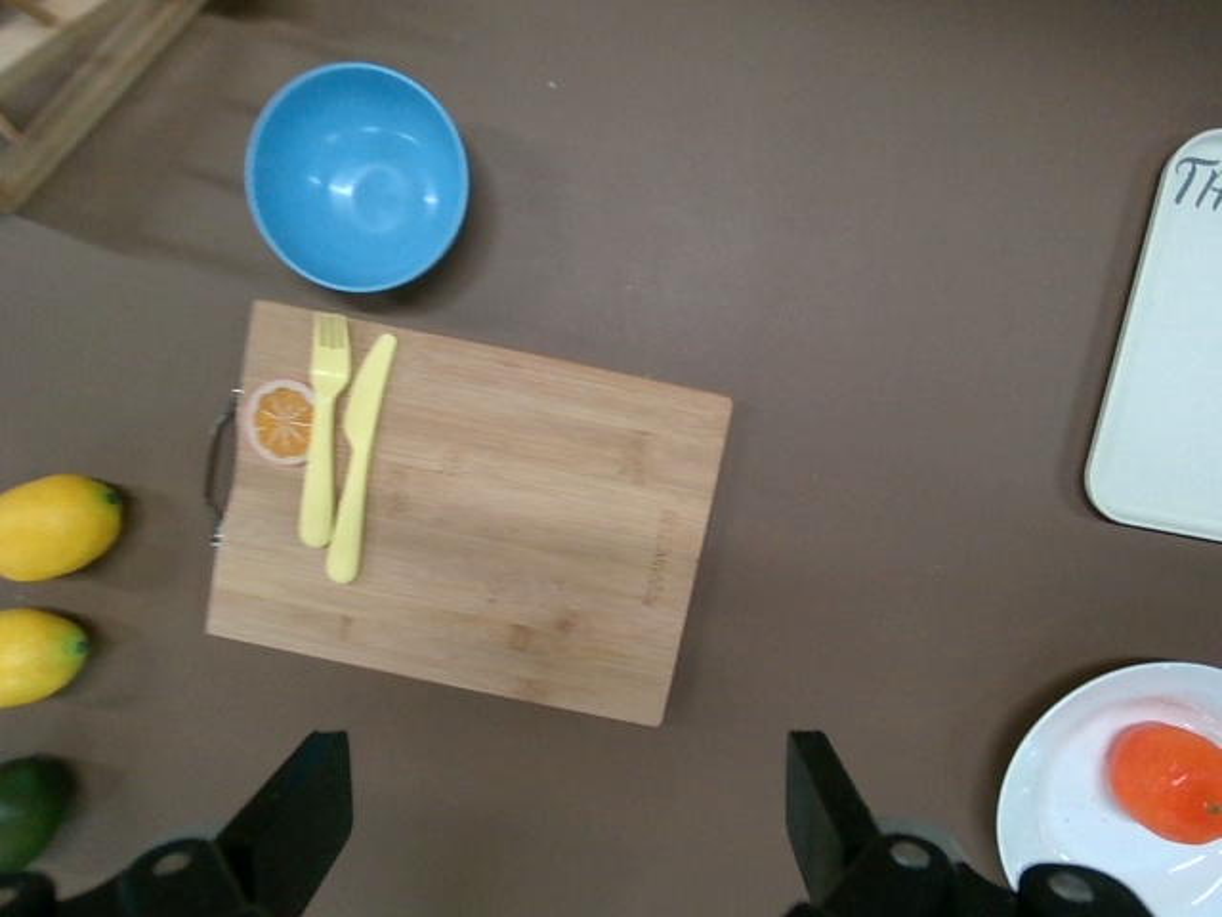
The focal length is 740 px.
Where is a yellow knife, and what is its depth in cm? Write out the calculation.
Location: (367, 392)
Opposite edges: (336, 581), (377, 340)
Size in pixels = sqrt((377 - 336)^2 + (581 - 340)^2) = 244 px
Actual size ≈ 16.7 cm
Depth = focal length * actual size / size in pixels = 740 * 16.7 / 244 = 50.6 cm
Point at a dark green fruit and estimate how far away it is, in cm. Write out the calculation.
Location: (35, 784)
Opposite edges: (38, 755), (38, 856)
Size in pixels = 856 - 755 = 101 px
Actual size ≈ 6.7 cm
Depth = focal length * actual size / size in pixels = 740 * 6.7 / 101 = 49.1 cm
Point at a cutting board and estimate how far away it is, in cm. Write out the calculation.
Location: (541, 488)
Opposite edges: (235, 465), (695, 563)
Size in pixels = sqrt((695 - 235)^2 + (563 - 465)^2) = 470 px
Actual size ≈ 32.2 cm
Depth = focal length * actual size / size in pixels = 740 * 32.2 / 470 = 50.7 cm
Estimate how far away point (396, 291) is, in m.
0.502
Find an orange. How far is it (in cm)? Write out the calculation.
Location: (277, 415)
Opposite edges: (277, 379), (277, 463)
Size in pixels = 463 - 379 = 84 px
Actual size ≈ 5.7 cm
Depth = focal length * actual size / size in pixels = 740 * 5.7 / 84 = 50.2 cm
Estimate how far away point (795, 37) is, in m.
0.483
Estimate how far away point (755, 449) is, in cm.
51.2
